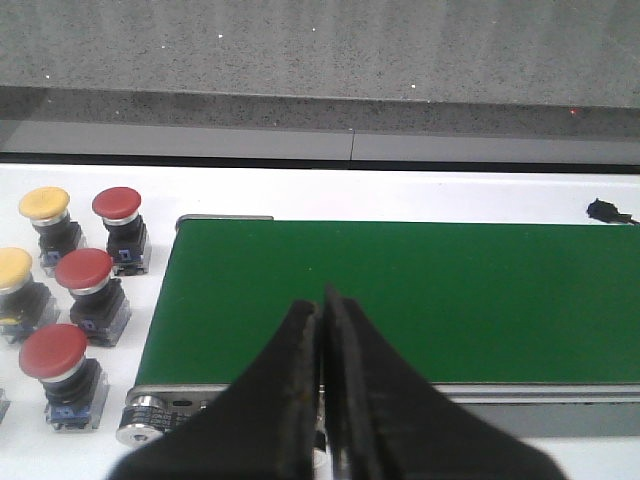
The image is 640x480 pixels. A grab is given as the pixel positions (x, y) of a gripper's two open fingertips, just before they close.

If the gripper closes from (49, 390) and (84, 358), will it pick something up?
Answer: No

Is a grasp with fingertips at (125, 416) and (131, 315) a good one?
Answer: No

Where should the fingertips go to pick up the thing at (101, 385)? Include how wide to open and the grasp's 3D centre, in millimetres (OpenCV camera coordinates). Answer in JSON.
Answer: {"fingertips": [[17, 402], [111, 348]], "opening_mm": 61, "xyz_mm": [-168, 103, 326]}

